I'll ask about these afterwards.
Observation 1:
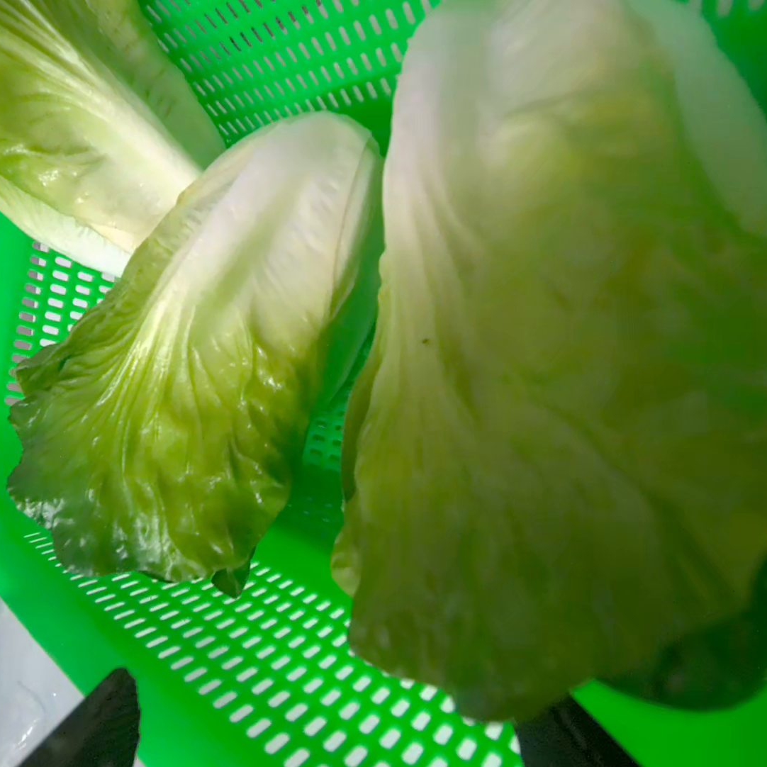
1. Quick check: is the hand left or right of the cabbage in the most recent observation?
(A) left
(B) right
B
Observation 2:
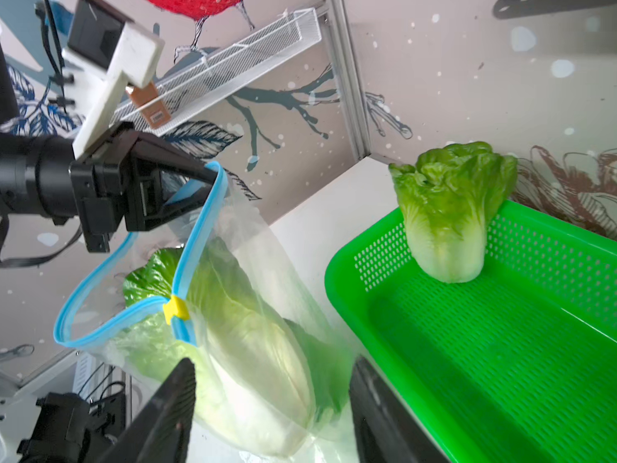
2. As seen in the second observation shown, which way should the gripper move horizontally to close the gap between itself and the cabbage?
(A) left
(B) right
B
